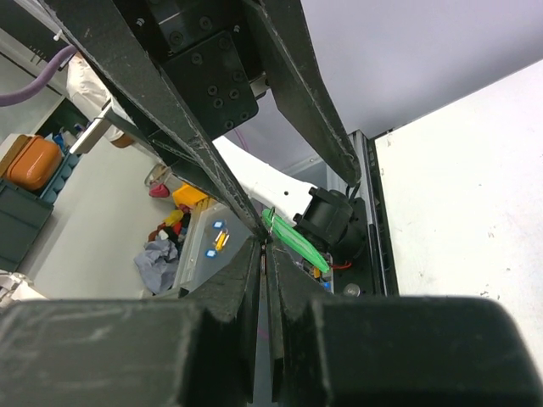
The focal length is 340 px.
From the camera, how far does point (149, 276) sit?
2.394 m

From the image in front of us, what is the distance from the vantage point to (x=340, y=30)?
571 millimetres

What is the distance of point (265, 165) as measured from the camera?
50.3cm

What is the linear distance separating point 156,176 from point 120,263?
780 millimetres

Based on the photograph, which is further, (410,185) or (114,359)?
(410,185)

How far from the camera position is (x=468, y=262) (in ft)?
1.472

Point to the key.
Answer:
(263,264)

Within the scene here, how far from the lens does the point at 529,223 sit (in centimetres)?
42.5

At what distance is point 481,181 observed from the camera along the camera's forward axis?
497 millimetres

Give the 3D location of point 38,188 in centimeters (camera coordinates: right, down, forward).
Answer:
(-146.1, -8.7, 208.9)

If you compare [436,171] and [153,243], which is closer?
[436,171]

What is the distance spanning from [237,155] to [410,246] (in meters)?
0.301

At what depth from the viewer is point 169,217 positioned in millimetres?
2636

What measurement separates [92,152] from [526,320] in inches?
106.84

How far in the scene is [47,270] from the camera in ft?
6.496

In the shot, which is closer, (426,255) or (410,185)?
(426,255)

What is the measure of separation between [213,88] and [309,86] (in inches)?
2.37

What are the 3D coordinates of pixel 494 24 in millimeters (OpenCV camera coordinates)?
(369, -293, 543)
